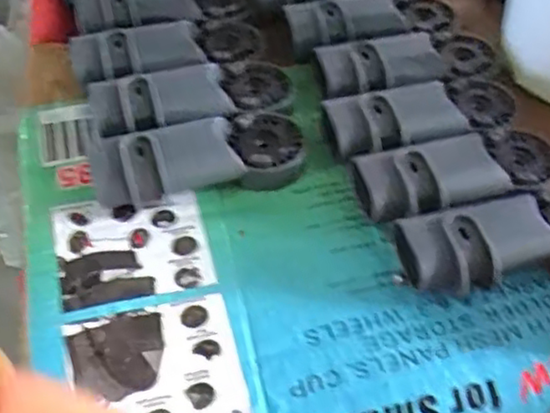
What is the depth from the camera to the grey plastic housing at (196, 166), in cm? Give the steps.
Edge pixels: (92, 174), (303, 146)
Real size across the view ≈ 16.3 cm
Size in the image = √((303 − 92)² + (174 − 146)²) = 213 px
Focal length ≈ 670 px
Distance = focal length × real size / size in the image = 670 × 16.3 / 213 = 51.3 cm
